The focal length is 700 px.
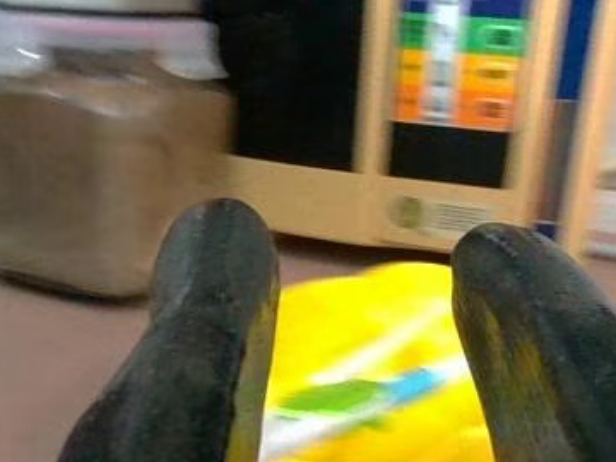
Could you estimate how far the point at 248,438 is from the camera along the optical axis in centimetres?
6.7

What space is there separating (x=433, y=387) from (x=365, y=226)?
227 mm

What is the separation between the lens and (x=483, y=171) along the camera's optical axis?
0.380 m

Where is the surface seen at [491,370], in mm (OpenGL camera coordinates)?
(23, -18, -86)

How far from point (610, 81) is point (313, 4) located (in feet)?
0.538

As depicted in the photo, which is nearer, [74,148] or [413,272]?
[413,272]

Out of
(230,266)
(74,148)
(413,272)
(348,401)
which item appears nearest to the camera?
(230,266)

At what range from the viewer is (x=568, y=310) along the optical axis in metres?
0.074

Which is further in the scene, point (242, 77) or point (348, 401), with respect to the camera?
point (242, 77)

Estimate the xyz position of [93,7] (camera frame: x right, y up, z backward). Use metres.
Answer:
(-0.105, 0.109, -0.339)

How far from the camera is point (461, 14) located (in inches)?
14.17

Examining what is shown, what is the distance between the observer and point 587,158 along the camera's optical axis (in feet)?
1.210

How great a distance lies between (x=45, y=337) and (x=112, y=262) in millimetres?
47

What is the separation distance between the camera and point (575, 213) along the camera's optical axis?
379 mm

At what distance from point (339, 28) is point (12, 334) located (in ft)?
0.757

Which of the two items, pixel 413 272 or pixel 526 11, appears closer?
pixel 413 272

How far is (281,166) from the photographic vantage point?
413 mm

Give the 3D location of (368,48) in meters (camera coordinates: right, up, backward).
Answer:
(0.033, 0.100, -0.378)

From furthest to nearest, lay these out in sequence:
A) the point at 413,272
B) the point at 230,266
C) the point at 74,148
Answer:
the point at 74,148, the point at 413,272, the point at 230,266

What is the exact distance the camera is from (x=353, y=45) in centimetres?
38.0

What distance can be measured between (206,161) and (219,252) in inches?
11.70

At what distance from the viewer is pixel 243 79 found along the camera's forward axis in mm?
406

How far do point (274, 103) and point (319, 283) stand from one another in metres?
0.170
